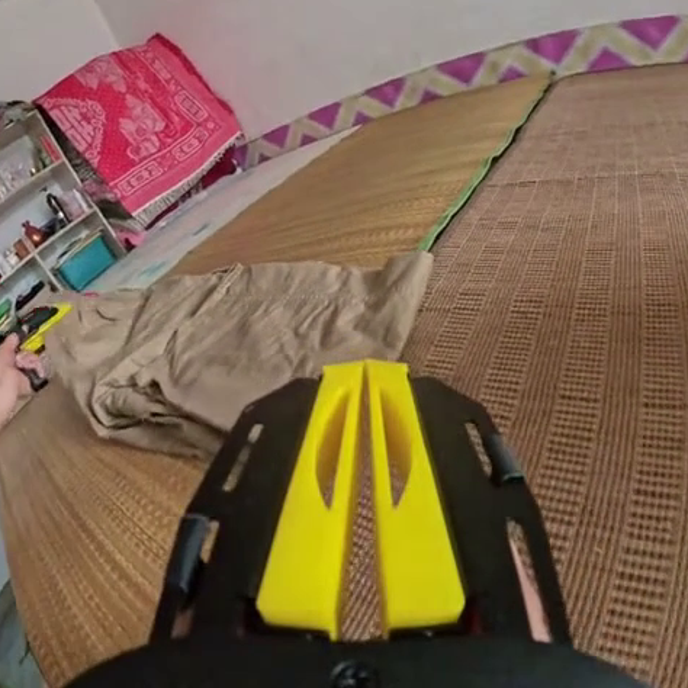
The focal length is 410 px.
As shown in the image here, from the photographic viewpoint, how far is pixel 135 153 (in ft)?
8.598

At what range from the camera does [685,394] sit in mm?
313

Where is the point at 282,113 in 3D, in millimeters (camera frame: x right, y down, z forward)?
(-471, -1690, 2752)

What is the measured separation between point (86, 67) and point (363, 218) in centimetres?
294.8

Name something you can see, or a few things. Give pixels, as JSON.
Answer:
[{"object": "pants", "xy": [248, 340]}]

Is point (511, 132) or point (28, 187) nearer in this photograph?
point (511, 132)

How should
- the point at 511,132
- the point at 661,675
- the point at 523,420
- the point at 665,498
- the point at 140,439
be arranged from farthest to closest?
the point at 511,132, the point at 140,439, the point at 523,420, the point at 665,498, the point at 661,675

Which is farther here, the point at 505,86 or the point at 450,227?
the point at 505,86

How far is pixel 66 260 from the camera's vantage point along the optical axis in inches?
108.29

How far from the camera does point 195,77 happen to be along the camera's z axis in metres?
2.806

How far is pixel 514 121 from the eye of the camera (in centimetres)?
120.9

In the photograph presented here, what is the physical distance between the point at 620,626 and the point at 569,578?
0.056 meters

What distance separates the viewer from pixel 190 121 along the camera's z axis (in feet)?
9.246

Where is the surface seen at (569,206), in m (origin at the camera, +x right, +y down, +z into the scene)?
(0.417, -0.261, 0.671)

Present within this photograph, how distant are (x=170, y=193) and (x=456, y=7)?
7.430 feet

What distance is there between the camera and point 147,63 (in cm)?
259.0

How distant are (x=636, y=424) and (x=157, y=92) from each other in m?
3.539

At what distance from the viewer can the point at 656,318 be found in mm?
397
